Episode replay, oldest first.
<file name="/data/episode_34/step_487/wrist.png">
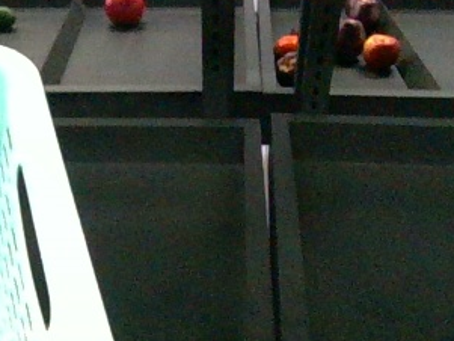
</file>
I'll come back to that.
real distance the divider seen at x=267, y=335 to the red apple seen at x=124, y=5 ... 41in
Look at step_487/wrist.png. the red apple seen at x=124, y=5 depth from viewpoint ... 55in
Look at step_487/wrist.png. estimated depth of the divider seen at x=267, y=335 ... 22in
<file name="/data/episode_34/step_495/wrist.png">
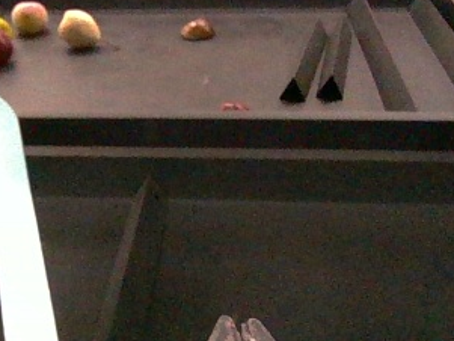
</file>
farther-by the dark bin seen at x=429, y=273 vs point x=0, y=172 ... 16in
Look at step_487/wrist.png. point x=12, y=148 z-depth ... 14in
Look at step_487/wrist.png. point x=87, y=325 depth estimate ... 10in
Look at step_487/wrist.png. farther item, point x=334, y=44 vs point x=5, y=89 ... point x=334, y=44
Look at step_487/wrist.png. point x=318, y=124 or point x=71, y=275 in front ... point x=71, y=275
